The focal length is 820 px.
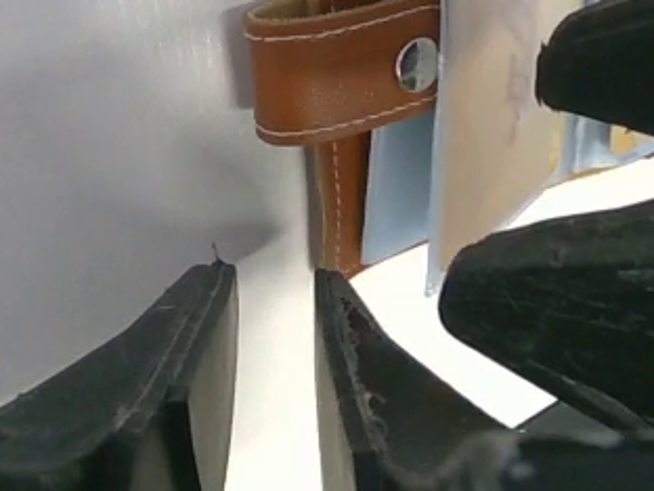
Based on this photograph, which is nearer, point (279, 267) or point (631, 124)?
point (631, 124)

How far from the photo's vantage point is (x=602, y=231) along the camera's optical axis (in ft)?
0.27

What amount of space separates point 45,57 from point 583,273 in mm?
85

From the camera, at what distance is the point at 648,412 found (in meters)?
0.09

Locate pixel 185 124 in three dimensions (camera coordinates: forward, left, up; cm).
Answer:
(14.2, 2.5, 2.1)

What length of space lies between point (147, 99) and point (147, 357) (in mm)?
54

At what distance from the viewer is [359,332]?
0.353ft

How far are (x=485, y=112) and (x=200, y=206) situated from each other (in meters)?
0.06

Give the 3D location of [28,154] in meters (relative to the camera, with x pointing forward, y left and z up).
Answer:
(0.128, 0.048, 0.015)

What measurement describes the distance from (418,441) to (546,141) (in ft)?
0.39

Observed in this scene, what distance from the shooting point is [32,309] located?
14.2cm

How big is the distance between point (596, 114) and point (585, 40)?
0.01 m

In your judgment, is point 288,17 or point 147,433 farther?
point 288,17

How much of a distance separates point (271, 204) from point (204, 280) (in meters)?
0.03

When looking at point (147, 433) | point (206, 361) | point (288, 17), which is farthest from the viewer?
point (288, 17)

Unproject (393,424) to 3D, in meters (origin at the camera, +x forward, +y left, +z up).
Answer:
(0.079, -0.006, -0.017)

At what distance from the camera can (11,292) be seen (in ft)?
0.45

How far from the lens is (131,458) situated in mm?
72

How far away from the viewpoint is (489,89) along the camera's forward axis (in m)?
0.16

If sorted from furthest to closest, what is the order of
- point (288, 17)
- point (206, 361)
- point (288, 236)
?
1. point (288, 236)
2. point (288, 17)
3. point (206, 361)

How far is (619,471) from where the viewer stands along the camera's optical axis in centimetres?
3.4

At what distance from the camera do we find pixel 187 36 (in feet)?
0.44

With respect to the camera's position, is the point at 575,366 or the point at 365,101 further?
the point at 365,101
